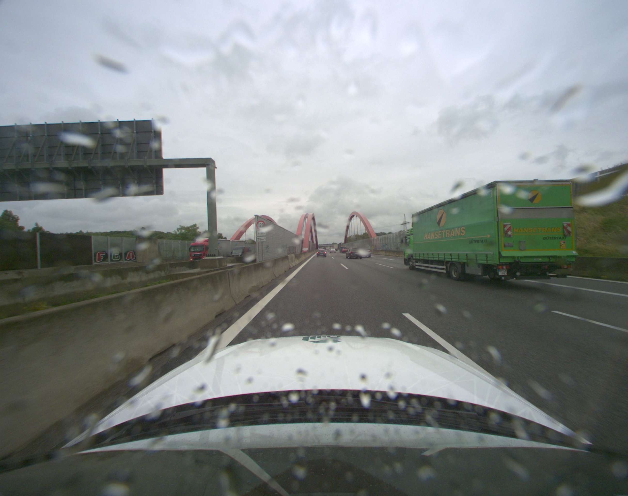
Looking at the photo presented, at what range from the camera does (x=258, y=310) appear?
594 centimetres

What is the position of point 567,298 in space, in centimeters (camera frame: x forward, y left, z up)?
(687, -729, -150)

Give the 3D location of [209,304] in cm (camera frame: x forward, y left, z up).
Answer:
(528, 244, -128)

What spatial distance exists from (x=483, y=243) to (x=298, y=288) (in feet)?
23.3

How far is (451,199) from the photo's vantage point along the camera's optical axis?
35.5ft

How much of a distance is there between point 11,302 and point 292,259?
1557 cm

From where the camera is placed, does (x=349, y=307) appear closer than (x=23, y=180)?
Yes

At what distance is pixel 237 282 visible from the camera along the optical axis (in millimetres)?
7104

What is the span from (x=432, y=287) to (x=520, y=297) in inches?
101

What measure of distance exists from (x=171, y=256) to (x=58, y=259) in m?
16.2

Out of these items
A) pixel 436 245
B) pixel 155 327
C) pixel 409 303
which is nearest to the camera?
pixel 155 327

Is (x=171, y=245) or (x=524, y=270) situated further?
(x=171, y=245)

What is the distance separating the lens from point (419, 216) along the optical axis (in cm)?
1426

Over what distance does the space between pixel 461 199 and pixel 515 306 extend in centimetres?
560

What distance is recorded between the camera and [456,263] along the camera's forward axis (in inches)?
428

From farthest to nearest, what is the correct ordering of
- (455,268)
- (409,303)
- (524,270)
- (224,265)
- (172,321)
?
(224,265), (455,268), (524,270), (409,303), (172,321)

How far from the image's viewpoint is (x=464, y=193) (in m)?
9.81

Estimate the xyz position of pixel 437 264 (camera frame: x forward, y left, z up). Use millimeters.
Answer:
(13472, -6809, -988)

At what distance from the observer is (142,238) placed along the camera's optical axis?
32.7 metres

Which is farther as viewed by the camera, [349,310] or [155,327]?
[349,310]

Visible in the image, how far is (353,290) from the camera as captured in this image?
8468 millimetres

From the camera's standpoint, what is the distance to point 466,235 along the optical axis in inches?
384

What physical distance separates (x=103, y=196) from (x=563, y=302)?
2340 centimetres
